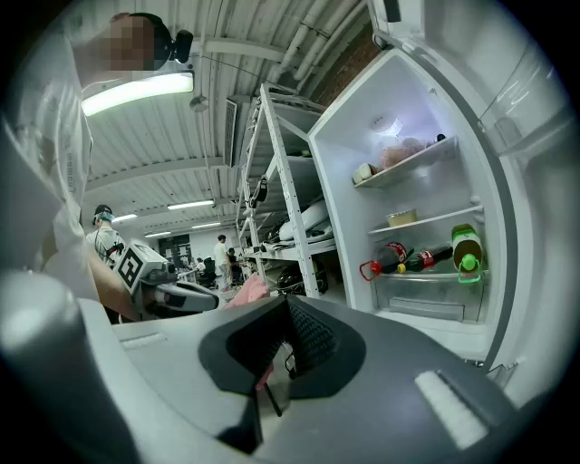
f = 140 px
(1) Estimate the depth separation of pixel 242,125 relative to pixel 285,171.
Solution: Looks like 0.99 m.
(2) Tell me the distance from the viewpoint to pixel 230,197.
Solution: It's 3.99 m away.
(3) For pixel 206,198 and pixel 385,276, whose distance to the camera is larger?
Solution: That would be pixel 206,198.
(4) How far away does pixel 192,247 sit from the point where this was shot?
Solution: It's roughly 4.16 m from the lens.
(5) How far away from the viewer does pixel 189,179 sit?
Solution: Depth: 2.71 m.
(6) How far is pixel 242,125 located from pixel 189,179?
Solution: About 2.09 m.
